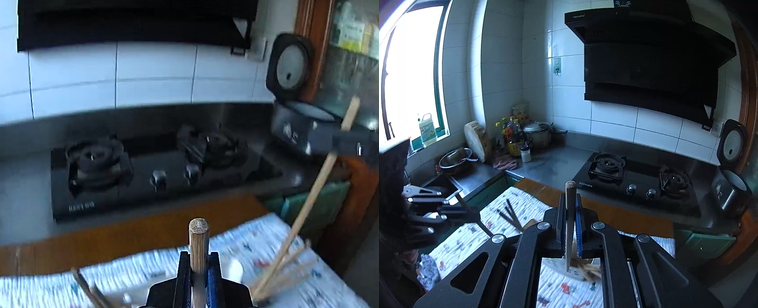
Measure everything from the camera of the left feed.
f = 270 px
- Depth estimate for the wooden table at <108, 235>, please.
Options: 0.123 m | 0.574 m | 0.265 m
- 0.574 m
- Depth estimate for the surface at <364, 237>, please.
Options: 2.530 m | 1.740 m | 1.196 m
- 1.196 m
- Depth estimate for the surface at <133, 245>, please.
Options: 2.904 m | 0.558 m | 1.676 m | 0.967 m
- 0.558 m
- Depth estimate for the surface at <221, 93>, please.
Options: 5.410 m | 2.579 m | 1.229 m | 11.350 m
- 1.229 m
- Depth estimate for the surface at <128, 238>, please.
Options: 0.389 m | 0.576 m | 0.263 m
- 0.576 m
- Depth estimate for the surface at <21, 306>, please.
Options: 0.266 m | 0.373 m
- 0.373 m
